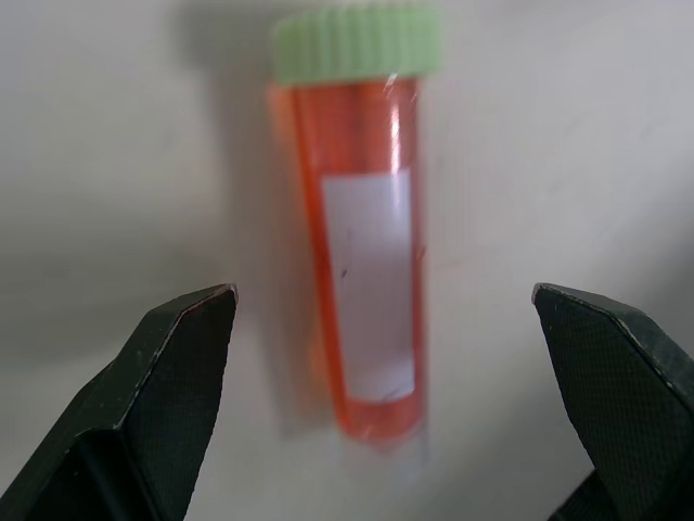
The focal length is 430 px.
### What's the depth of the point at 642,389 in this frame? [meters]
About 0.065m

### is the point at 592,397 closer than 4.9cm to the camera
No

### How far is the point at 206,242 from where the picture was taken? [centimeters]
About 10.2cm

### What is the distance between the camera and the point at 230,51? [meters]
About 0.092m

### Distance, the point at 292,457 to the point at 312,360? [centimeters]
About 3.1cm

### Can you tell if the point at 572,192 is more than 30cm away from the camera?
No

